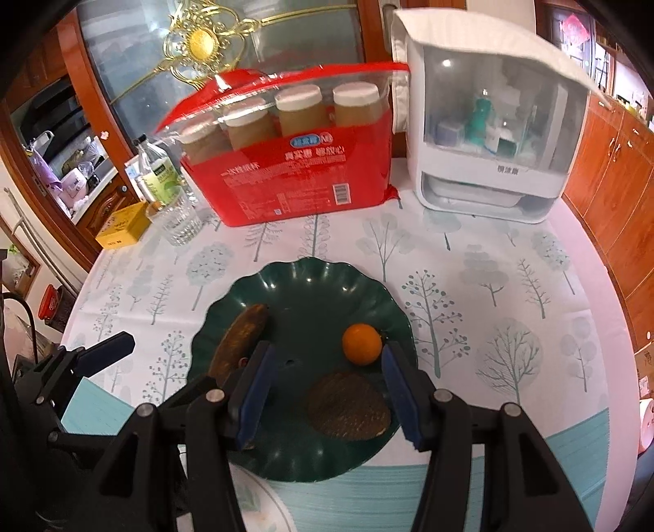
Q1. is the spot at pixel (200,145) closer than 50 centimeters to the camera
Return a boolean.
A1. True

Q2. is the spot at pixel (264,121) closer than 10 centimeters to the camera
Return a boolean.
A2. False

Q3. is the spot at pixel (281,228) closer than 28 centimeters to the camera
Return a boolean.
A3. False

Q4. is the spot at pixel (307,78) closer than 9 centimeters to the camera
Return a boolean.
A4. False

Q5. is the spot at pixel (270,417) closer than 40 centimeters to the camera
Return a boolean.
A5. True

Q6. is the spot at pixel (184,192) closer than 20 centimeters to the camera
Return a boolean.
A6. False

